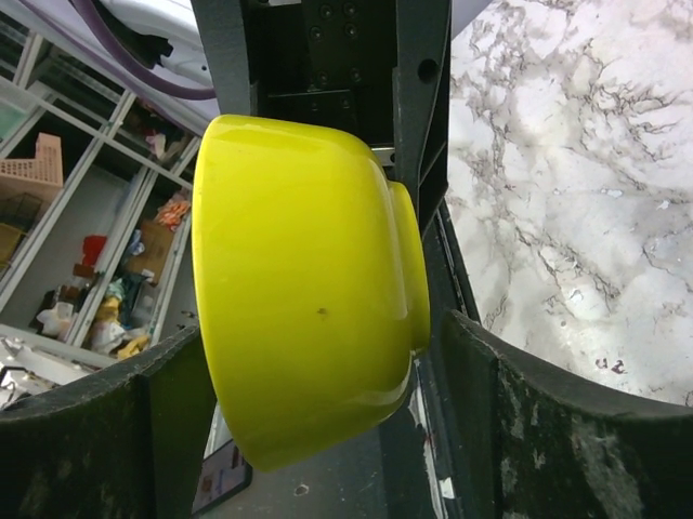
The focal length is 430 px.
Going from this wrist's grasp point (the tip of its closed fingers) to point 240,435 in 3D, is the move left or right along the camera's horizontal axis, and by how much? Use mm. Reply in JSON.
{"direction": "left", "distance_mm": 19}

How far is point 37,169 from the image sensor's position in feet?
6.902

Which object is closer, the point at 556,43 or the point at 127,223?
the point at 556,43

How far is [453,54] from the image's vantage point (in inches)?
26.37

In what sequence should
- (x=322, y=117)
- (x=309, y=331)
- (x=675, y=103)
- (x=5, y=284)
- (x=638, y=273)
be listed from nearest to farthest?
(x=309, y=331) < (x=322, y=117) < (x=638, y=273) < (x=675, y=103) < (x=5, y=284)

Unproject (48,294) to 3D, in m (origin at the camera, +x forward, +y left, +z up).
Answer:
(2.182, 1.569, -0.167)

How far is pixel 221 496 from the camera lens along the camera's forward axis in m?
0.607

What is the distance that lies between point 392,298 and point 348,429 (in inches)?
1.39

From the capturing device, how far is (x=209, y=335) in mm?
90

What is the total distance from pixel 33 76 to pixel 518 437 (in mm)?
2794

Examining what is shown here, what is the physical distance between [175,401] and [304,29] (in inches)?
6.02

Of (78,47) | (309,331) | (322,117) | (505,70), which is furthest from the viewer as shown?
(78,47)

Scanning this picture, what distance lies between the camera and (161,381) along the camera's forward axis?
3.74 inches

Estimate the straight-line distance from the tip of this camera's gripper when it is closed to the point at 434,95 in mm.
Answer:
94

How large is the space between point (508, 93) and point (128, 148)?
2.451 meters

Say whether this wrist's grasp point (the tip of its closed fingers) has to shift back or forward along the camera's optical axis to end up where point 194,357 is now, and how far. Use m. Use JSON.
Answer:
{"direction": "back", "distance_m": 0.035}

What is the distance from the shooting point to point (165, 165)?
2.524 m

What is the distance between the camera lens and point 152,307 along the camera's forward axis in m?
2.298

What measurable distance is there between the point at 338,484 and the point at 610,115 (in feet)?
1.525

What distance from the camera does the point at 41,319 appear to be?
2027mm

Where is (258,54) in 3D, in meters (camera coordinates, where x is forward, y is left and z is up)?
(0.177, 0.039, 0.088)

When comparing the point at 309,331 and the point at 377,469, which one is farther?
the point at 377,469

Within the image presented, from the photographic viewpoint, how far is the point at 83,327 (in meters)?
2.008

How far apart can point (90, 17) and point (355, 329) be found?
17.07 inches

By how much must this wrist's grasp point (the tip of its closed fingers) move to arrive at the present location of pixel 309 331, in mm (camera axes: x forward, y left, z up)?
(-57, 3, 5)

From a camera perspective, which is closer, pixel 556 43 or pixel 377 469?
pixel 377 469

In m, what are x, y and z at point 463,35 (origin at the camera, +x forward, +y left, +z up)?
(0.671, -0.182, 0.363)
